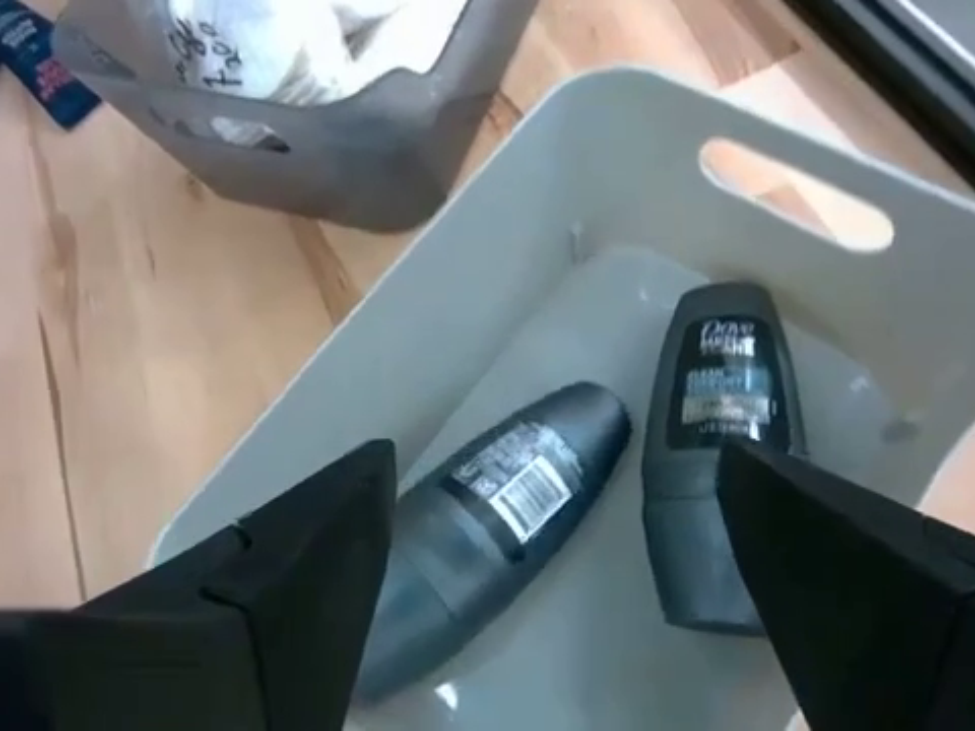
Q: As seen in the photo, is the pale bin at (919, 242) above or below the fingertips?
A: Above.
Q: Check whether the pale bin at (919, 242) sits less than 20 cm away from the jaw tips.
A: Yes.
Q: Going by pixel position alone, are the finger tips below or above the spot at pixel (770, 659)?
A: Above.
